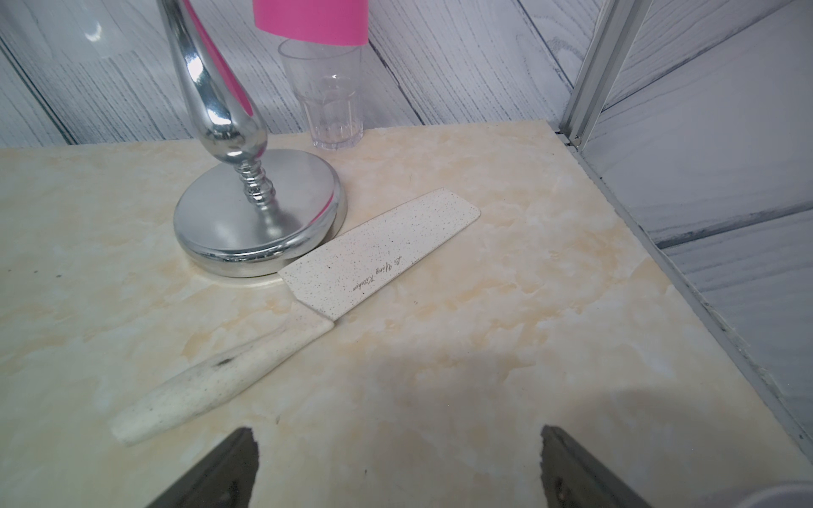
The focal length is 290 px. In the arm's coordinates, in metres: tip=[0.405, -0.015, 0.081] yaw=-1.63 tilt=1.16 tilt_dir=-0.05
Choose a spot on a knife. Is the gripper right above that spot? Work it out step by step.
Knife: at (348, 269)
Going straight down, the gripper lands at: (405, 458)
Offset right in the picture: about -0.045 m
Offset up in the picture: about 0.116 m
Picture right, in the arm's axes = (cos(yaw), sin(yaw)) = (cos(-1.63), sin(-1.63)) = (-0.059, -0.998)
Picture up, in the arm's axes = (-sin(yaw), cos(yaw)) = (0.998, -0.059)
Move = offset right * picture right + offset up * picture up = -0.045 * (-0.059, -0.998) + 0.116 * (0.998, -0.059) = (0.118, 0.038) m
Goal = tip + move = (0.405, -0.015) + (0.118, 0.038) = (0.523, 0.023) m
Distance to move = sqrt(0.118^2 + 0.038^2) = 0.124 m
Lined up (within 0.02 m)? 0.124 >= 0.02, so no
